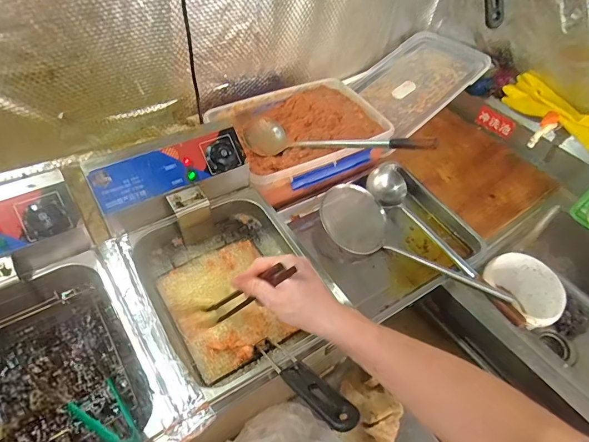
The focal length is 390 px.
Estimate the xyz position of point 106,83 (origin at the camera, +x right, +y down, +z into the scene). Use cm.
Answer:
(-38.2, -28.1, 79.9)

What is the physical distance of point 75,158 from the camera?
34.32 inches

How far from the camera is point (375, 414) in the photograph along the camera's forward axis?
2.018 feet

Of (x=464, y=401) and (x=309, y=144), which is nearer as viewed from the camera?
(x=464, y=401)

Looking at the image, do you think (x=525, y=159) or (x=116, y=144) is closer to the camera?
(x=116, y=144)

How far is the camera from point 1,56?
2.170 feet

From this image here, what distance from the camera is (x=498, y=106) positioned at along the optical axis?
1.066 m

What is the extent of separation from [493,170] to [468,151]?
8.5 cm

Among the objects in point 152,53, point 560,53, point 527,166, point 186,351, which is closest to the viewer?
point 186,351

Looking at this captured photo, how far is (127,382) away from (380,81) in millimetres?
980

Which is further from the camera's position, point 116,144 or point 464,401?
point 116,144

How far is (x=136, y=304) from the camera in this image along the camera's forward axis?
0.583 meters

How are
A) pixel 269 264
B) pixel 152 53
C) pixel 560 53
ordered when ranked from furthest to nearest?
1. pixel 560 53
2. pixel 152 53
3. pixel 269 264

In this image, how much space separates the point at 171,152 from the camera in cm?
65.8

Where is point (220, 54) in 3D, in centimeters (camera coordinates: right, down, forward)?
(-16.8, -38.1, 89.6)

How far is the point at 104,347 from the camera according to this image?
0.589m

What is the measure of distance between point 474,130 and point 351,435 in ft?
2.965

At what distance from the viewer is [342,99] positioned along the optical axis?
3.303ft

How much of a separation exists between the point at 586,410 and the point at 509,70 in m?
0.809

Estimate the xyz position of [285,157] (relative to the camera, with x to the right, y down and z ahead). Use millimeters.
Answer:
(-21, -147, 915)

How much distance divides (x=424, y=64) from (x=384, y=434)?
938 mm

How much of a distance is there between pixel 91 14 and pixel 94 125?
23.4cm

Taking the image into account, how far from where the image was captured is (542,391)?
2.429ft
